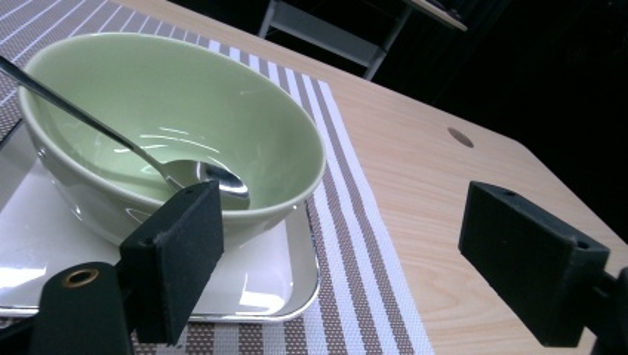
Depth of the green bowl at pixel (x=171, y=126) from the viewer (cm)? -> 18.8 cm
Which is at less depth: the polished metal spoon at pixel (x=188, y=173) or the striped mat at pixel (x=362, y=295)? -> the polished metal spoon
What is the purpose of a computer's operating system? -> An operating system manages a computer's hardware and allows other programs to run on it.
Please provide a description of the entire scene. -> A light green bowl with a metal spoon inside it rests on a white tray, which lies on a striped placemat. The placemat covers part of a light wood-toned table, and the background is mostly dark. Two black gripper fingers extend into the view from the left and right.
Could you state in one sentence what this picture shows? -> The picture shows a robotic gripper's view of a green bowl holding a metal spoon, set on a white tray and a striped placemat on a table.
